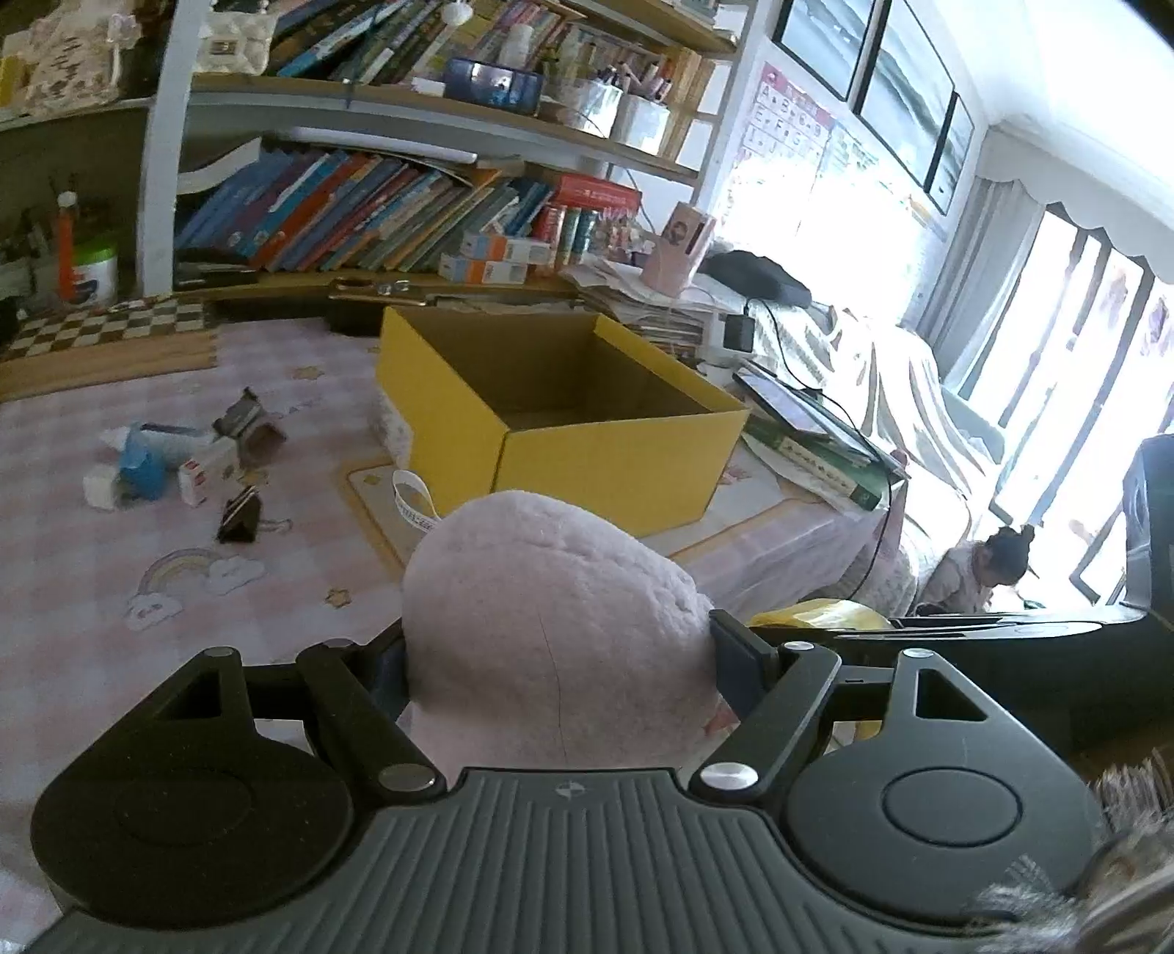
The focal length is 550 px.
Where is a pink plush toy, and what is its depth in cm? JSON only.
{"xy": [560, 643], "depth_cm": 11.1}
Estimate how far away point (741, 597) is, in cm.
51.4
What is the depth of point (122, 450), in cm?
30.8
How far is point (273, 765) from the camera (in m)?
0.06
